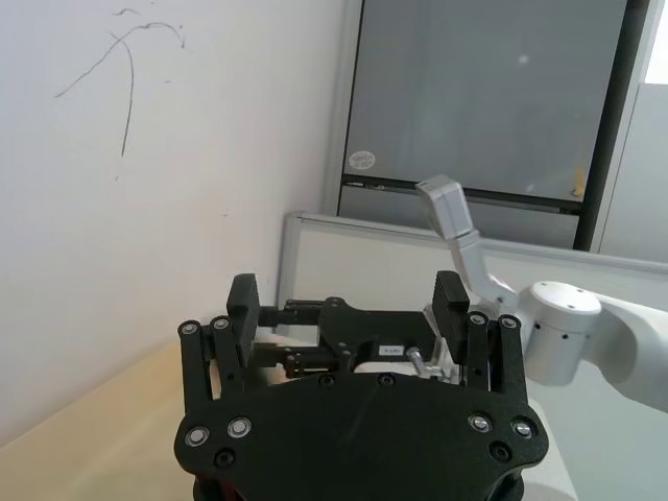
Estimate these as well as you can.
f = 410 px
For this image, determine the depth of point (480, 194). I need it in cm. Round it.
116 cm
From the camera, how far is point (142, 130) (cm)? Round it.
46 cm
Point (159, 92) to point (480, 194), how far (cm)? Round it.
93 cm
